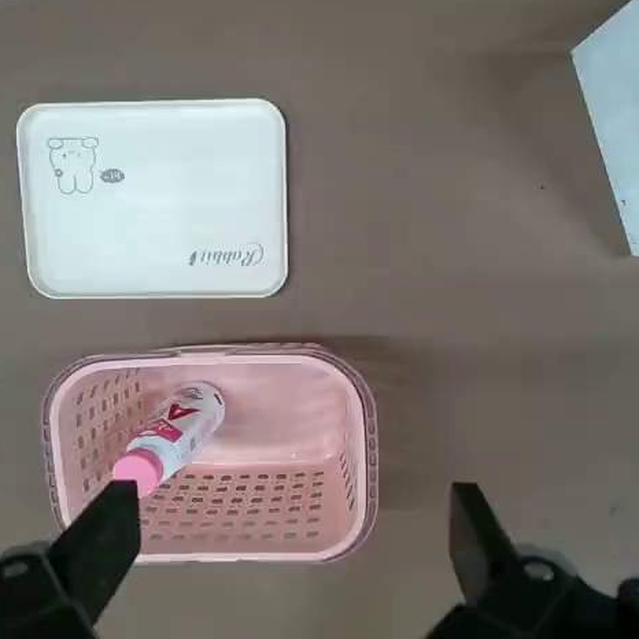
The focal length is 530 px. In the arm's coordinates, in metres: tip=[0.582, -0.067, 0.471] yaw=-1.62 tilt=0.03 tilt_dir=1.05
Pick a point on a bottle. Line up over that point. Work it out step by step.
Bottle: at (170, 433)
Spot straight below the gripper: (336, 314)
Error right in the image ≈ -0.149 m
Error up in the image ≈ -0.095 m
Image right, in the arm's axes = (cos(yaw), sin(yaw)) = (cos(-1.62), sin(-1.62)) = (-0.049, -0.999)
Image up, in the arm's axes = (-sin(yaw), cos(yaw)) = (0.999, -0.049)
Move = error right × image right + error up × image up = -0.149 × (-0.049, -0.999) + (-0.095) × (0.999, -0.049) = (-0.088, 0.154) m
New position = tip + move = (0.582, -0.067) + (-0.088, 0.154) = (0.494, 0.087) m
Length of the move = √((-0.088)² + 0.154²) = 0.177 m
Lined up already (within 0.02 m)? 0.177 ≥ 0.02, so no
